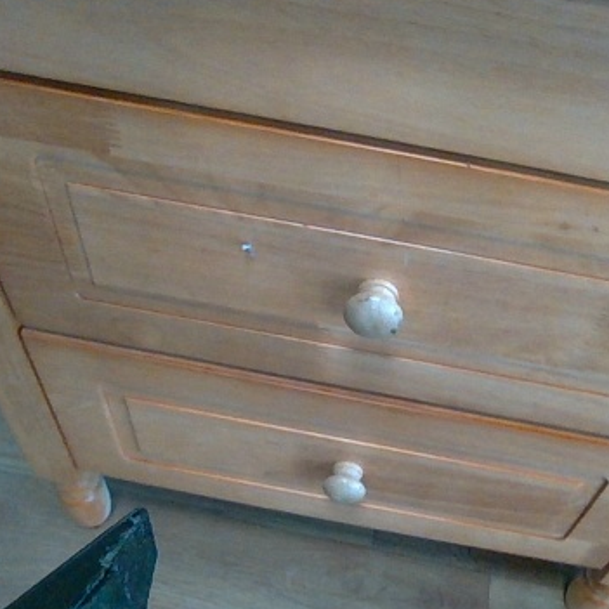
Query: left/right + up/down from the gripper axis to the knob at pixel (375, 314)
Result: 0.7 cm to the left, then 5.5 cm down
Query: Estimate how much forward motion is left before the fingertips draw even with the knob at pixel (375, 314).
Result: 18.6 cm
